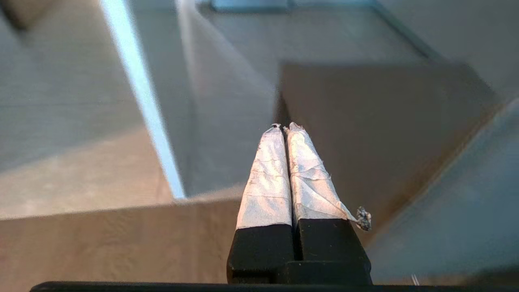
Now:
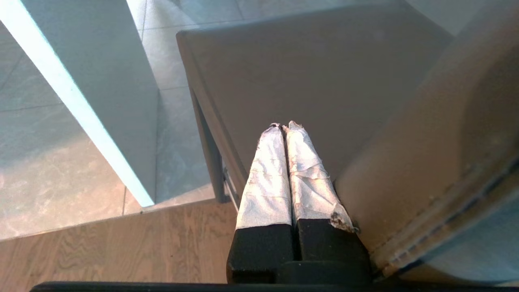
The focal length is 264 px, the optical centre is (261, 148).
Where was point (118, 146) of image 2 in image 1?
[170, 144]
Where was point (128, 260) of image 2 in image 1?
[160, 243]
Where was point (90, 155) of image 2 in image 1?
[131, 150]
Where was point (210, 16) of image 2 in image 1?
[243, 39]
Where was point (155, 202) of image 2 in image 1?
[187, 197]
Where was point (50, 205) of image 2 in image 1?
[96, 189]
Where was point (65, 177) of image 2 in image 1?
[109, 167]
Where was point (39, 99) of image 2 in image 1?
[89, 97]
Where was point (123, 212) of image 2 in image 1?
[157, 202]
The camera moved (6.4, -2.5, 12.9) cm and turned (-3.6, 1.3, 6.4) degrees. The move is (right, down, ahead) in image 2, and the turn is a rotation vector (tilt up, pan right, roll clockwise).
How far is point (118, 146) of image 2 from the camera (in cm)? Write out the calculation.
Match in image 1: (170, 144)
Lens distortion: small
Without the rotation = (170, 144) rotated by (3.6, -1.3, -6.4) degrees = (162, 138)
Parallax in x = 162 - 118 = 44 px
Pixels from centre = 162 - 261 = -99 px
Depth = (focal length · move right - pixels from centre · move ahead) / parallax = (264 · 6.4 - (-99) · 12.9) / 44 = (1689.6 - (-1277.1)) / 44 = 2966.7 / 44 = 67.4 cm
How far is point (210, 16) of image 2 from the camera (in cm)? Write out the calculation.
Match in image 1: (243, 39)
Lens distortion: small
Without the rotation = (243, 39) rotated by (3.6, -1.3, -6.4) degrees = (223, 22)
Parallax in x = 223 - 210 = 13 px
Pixels from centre = 223 - 261 = -38 px
Depth = (focal length · move right - pixels from centre · move ahead) / parallax = (264 · 6.4 - (-38) · 12.9) / 13 = (1689.6 - (-490.2)) / 13 = 2179.8 / 13 = 167.7 cm
